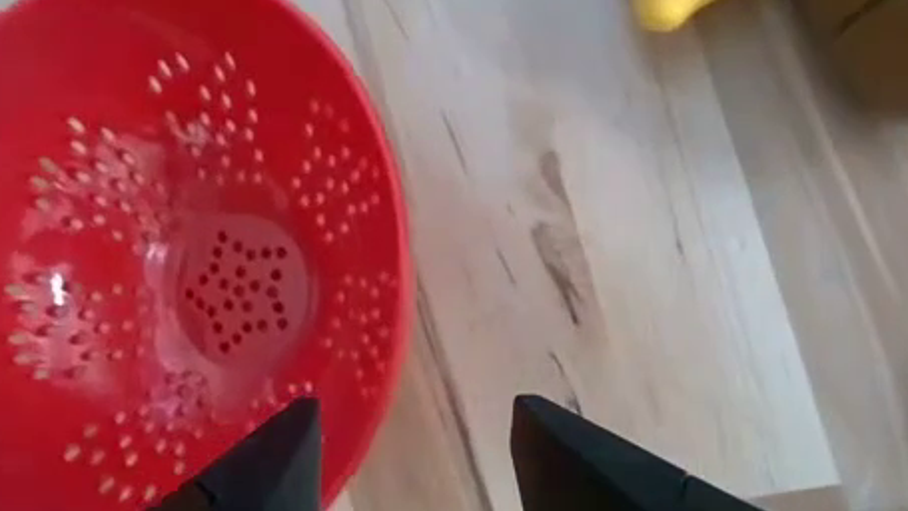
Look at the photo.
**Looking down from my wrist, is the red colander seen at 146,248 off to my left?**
yes

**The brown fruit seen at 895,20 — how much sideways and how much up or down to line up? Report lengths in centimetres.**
right 9.7, up 6.5

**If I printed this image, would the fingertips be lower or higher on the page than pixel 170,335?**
lower

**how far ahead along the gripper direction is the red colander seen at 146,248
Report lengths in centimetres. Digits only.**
9.3

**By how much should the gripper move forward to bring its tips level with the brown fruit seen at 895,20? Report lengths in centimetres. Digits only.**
4.8

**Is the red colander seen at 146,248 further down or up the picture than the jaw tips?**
up

